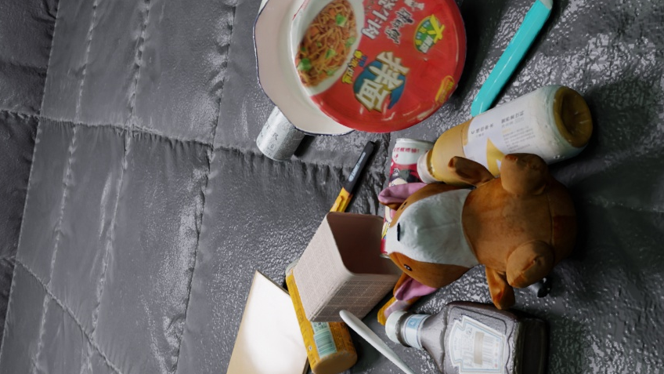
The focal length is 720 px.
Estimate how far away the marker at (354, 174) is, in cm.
92.7
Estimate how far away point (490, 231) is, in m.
0.60
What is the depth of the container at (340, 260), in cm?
85.2
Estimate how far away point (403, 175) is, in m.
0.77
